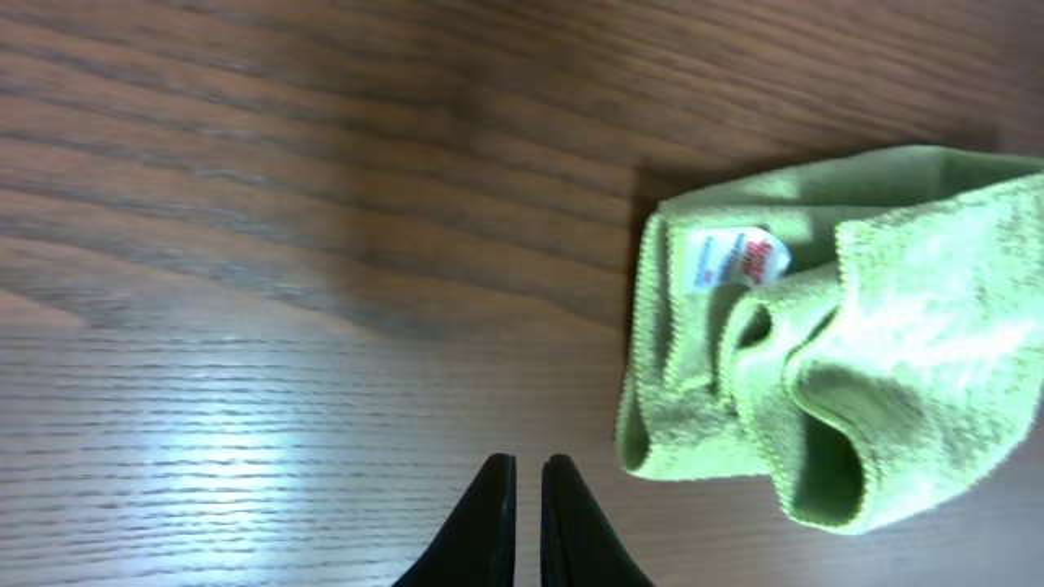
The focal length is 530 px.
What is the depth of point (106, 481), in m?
0.147
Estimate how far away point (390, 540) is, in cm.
17.4
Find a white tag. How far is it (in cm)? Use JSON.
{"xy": [736, 258], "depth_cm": 16.3}
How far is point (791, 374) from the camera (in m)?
0.175
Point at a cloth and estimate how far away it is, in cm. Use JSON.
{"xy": [832, 341], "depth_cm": 17.1}
